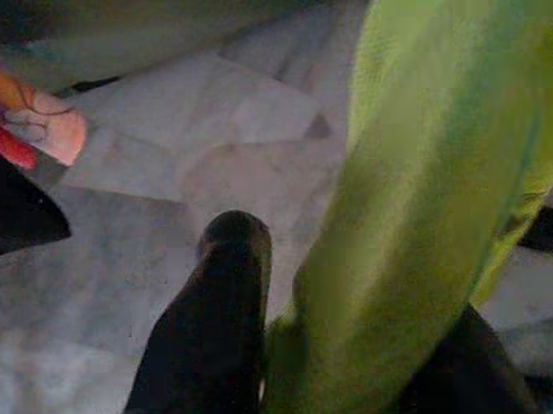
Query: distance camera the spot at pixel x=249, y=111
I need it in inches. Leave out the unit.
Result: 34.1
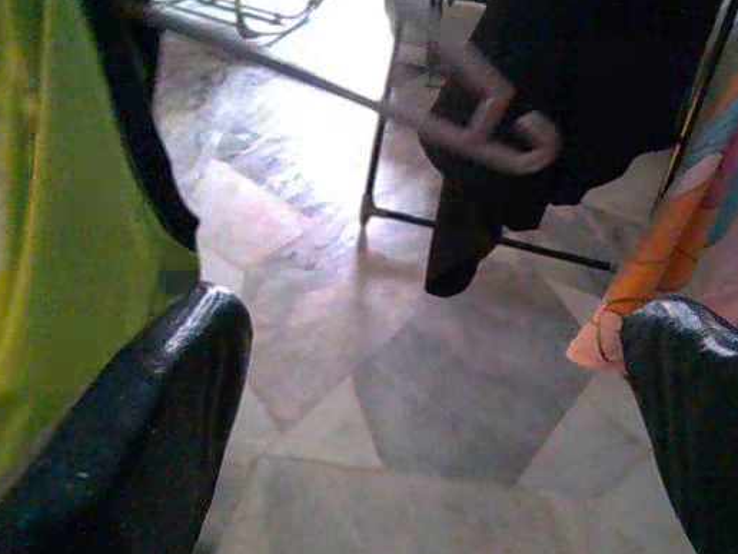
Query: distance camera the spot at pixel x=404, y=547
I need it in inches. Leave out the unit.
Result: 28.9
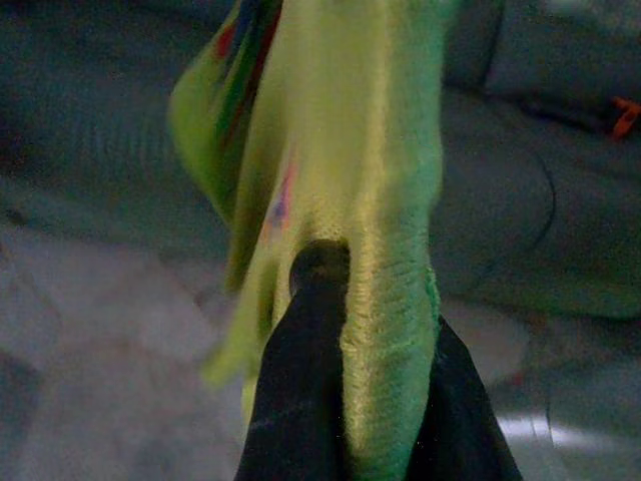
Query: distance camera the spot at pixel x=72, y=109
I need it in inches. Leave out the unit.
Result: 24.2
